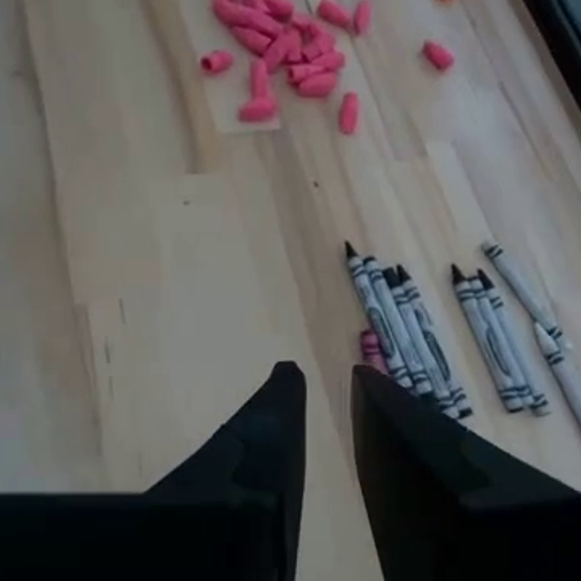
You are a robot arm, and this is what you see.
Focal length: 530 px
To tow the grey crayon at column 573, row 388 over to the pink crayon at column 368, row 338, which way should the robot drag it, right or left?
left
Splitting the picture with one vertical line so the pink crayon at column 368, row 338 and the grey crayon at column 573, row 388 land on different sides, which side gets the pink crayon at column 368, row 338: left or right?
left
